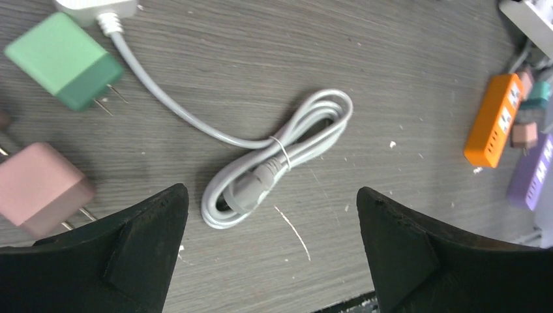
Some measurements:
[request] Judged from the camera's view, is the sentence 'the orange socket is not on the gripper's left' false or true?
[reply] true
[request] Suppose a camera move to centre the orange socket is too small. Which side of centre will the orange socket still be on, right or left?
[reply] right
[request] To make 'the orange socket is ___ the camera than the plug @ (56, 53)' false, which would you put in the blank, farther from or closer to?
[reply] closer to
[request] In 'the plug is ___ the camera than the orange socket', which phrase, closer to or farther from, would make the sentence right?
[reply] closer to
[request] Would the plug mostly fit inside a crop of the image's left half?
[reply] yes
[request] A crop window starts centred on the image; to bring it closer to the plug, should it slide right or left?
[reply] left
